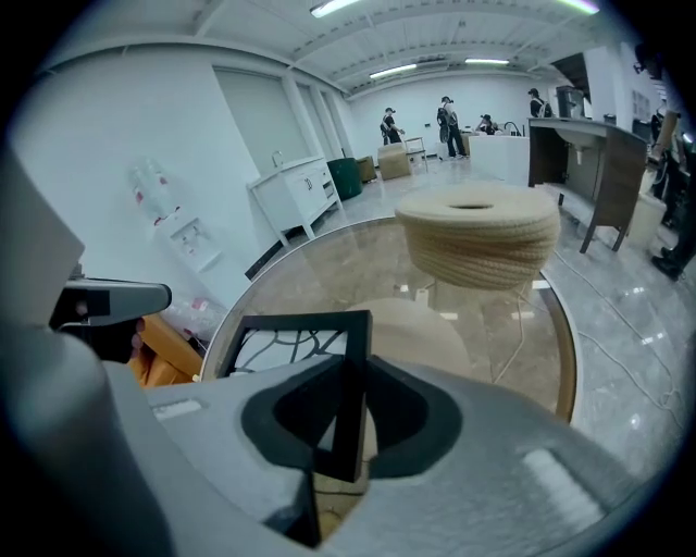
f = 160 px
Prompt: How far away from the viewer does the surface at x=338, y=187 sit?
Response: About 263 centimetres from the camera.

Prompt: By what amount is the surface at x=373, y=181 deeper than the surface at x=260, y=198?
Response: The surface at x=373, y=181 is farther by 185 centimetres.

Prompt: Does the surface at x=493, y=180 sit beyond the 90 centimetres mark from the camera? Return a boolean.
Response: true

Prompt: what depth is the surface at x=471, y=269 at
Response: About 17 centimetres.

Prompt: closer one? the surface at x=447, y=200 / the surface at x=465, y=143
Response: The surface at x=447, y=200 is closest.

